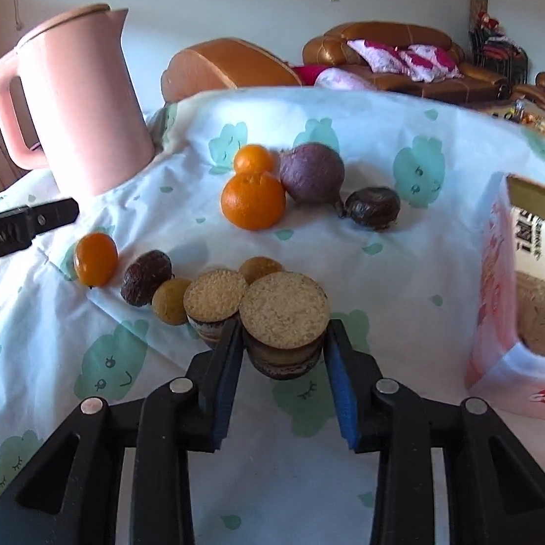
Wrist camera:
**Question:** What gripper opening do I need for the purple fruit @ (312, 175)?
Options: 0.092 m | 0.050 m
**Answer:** 0.050 m

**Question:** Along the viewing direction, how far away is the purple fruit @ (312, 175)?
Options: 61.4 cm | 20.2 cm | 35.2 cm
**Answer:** 20.2 cm

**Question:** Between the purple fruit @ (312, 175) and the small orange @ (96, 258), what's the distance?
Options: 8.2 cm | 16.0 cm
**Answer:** 16.0 cm

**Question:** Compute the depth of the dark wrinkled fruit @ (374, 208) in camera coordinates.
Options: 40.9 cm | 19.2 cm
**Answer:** 19.2 cm

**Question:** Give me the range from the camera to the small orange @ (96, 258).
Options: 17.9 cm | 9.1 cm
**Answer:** 17.9 cm

